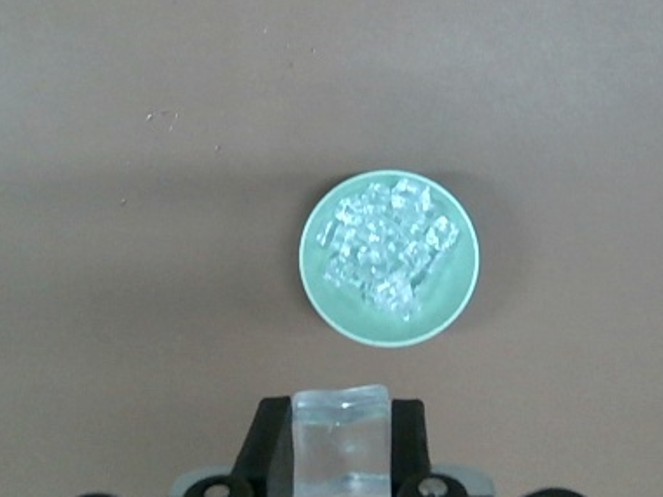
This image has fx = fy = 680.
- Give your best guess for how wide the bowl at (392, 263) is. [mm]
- 137 mm
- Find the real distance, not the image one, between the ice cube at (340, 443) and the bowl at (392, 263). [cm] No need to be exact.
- 38 cm
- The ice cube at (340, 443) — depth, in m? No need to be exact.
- 0.15 m
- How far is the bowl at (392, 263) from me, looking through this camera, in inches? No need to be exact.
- 21 in
